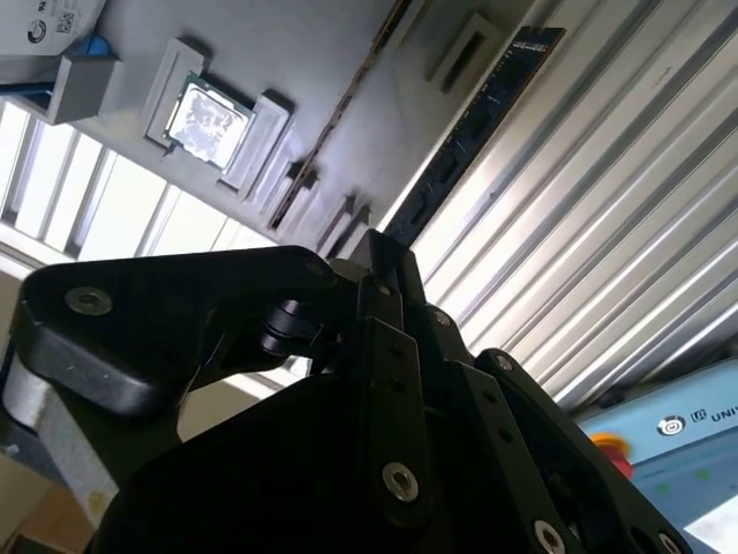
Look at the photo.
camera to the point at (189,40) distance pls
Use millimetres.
224 mm.

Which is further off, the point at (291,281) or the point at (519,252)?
The point at (519,252) is further away.

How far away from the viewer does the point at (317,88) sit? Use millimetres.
Looks like 234 mm.

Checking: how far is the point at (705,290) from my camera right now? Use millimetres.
Roughly 289 mm.

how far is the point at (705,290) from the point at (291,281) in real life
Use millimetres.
I'd say 300 mm.

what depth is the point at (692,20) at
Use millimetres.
Its depth is about 222 mm.

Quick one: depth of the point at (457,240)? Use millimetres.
279 mm or so.

